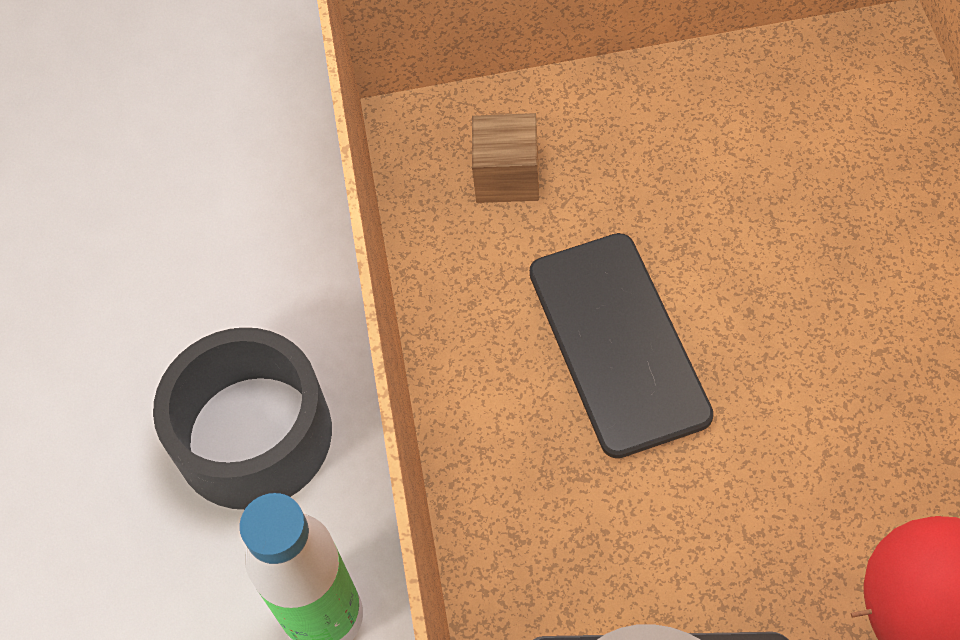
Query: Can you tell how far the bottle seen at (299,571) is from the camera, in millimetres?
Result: It's 633 mm away.
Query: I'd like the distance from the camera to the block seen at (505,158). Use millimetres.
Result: It's 831 mm away.
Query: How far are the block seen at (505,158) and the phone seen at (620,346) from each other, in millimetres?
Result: Roughly 138 mm.
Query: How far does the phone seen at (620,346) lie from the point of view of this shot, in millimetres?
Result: 797 mm or so.
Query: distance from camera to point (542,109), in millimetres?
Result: About 898 mm.
